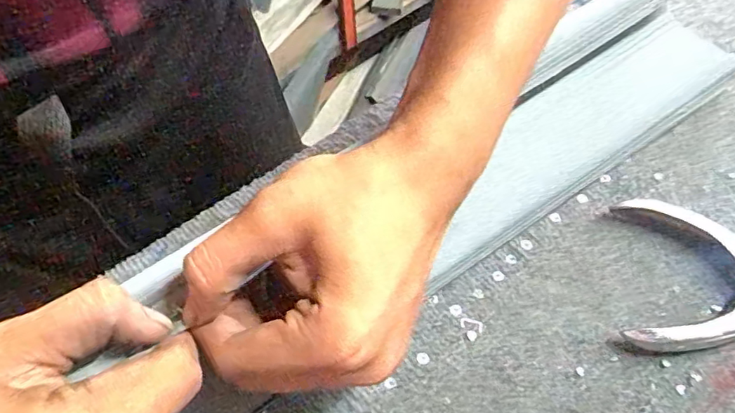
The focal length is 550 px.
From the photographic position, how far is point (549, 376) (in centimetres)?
30.5

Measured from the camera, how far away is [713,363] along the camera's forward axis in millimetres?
307

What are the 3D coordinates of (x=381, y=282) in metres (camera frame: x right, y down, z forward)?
(0.006, 0.030, 0.214)

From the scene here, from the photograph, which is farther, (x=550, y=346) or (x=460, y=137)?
(x=550, y=346)

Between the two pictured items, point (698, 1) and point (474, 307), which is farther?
point (698, 1)

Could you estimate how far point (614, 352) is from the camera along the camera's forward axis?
1.022 feet

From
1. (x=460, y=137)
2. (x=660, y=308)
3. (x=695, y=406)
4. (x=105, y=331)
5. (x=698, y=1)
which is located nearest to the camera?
(x=105, y=331)

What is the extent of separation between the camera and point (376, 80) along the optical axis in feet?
4.473

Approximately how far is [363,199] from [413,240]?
0.027 m

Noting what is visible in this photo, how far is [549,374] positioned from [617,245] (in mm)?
103

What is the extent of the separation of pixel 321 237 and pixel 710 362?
252 millimetres

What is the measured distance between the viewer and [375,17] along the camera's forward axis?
1151 millimetres

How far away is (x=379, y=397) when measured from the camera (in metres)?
0.300

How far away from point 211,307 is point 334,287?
54 mm

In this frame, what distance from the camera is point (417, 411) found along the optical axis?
0.973 feet

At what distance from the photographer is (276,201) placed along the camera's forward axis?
0.718ft

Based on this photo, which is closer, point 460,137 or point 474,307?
point 460,137

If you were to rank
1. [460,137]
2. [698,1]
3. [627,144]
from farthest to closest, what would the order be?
[698,1] → [627,144] → [460,137]

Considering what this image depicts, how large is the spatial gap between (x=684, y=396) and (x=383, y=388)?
0.172m

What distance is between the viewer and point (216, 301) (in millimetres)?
222

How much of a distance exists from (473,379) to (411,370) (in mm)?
36

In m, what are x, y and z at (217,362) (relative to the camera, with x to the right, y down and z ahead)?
(-0.060, 0.063, 0.219)

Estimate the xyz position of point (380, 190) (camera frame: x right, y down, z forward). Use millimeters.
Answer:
(5, -6, 225)
